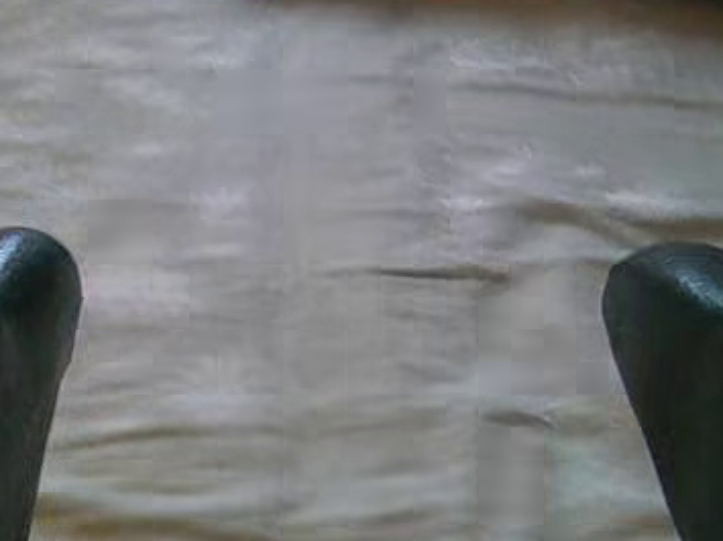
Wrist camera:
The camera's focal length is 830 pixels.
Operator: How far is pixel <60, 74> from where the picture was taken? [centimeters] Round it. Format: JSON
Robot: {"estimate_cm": 71}
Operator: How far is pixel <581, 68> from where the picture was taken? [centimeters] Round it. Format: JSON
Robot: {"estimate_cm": 81}
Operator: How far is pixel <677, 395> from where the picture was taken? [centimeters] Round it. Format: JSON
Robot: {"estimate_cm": 9}
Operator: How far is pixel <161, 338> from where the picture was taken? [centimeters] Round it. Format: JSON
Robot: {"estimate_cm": 48}
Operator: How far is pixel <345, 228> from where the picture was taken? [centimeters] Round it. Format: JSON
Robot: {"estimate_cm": 58}
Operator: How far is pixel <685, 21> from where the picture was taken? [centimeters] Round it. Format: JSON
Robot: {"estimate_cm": 92}
